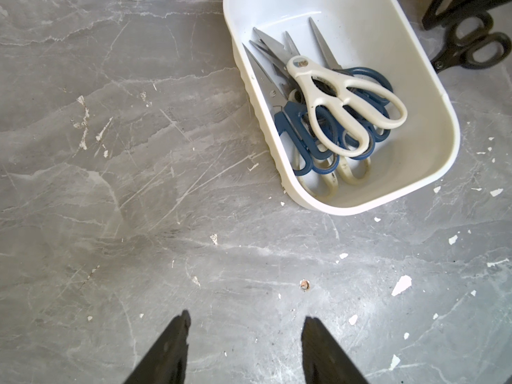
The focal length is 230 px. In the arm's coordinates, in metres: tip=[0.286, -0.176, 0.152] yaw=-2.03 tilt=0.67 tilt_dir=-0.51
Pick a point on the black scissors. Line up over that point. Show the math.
Black scissors: at (458, 51)
Where the gripper would land: (236, 282)
Error right in the image: about 0.274 m
Error up in the image: about 0.253 m
Image right, in the arm's axes = (cos(yaw), sin(yaw)) = (cos(-2.03), sin(-2.03)) = (-0.443, -0.896)
Image up, in the arm's axes = (-sin(yaw), cos(yaw)) = (0.896, -0.443)
Move = error right * image right + error up * image up = 0.274 * (-0.443, -0.896) + 0.253 * (0.896, -0.443) = (0.105, -0.358) m
New position = tip + move = (0.286, -0.176) + (0.105, -0.358) = (0.391, -0.534) m
Length of the move = sqrt(0.105^2 + (-0.358)^2) = 0.373 m
Lined up to begin with (within 0.02 m)? 0.373 >= 0.02, so no
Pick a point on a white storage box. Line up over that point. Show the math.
White storage box: at (368, 34)
Where the gripper would land: (236, 282)
Error right in the image: about 0.151 m
Error up in the image: about 0.254 m
Image right, in the arm's axes = (cos(yaw), sin(yaw)) = (cos(-2.03), sin(-2.03)) = (-0.443, -0.896)
Image up, in the arm's axes = (-sin(yaw), cos(yaw)) = (0.896, -0.443)
Move = error right * image right + error up * image up = 0.151 * (-0.443, -0.896) + 0.254 * (0.896, -0.443) = (0.161, -0.248) m
New position = tip + move = (0.286, -0.176) + (0.161, -0.248) = (0.447, -0.424) m
Length of the move = sqrt(0.161^2 + (-0.248)^2) = 0.296 m
Lined up to begin with (within 0.02 m)? 0.296 >= 0.02, so no
